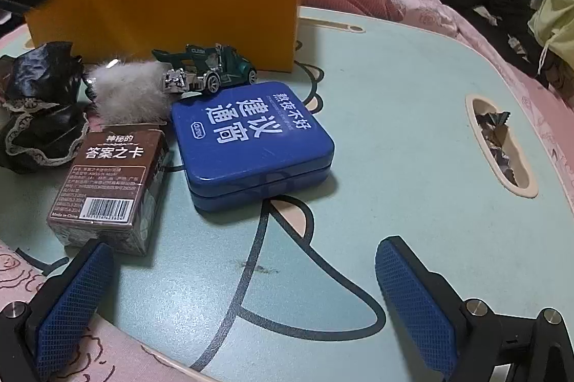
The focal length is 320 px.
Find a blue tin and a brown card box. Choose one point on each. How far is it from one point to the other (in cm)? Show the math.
Blue tin: pixel (252, 143), depth ≈ 13.3 cm
Brown card box: pixel (111, 184), depth ≈ 11.9 cm
Difference across the image ≈ 5.9 cm
Depth difference = 13.3 − 11.9 = 1.4 cm
Distance = √(difference across the image² + depth difference²) = √(5.9² + 1.4²) = 6.1 cm
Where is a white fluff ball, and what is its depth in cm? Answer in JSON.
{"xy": [131, 95], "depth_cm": 14.7}
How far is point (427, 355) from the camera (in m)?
0.06
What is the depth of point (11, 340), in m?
0.05
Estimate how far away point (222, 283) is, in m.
0.11
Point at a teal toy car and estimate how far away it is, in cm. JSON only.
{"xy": [207, 70], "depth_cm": 16.5}
